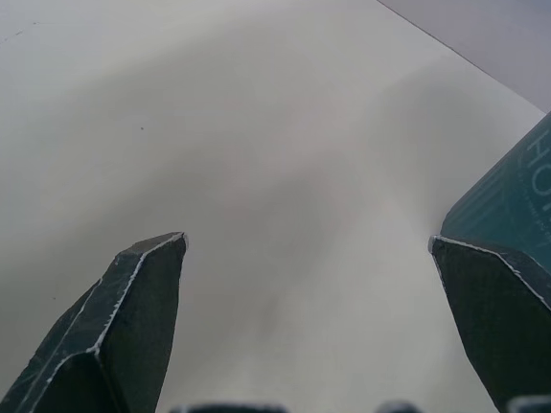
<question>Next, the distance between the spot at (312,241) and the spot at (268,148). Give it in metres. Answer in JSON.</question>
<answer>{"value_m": 0.05}</answer>
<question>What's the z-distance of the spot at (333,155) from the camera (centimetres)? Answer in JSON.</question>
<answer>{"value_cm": 19}</answer>
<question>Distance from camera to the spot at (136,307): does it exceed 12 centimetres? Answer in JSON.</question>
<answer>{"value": false}</answer>
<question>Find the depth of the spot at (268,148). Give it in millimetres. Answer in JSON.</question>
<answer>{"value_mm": 189}</answer>
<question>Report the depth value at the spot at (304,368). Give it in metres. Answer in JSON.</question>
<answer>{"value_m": 0.14}</answer>
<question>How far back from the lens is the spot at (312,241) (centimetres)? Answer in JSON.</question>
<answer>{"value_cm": 17}</answer>
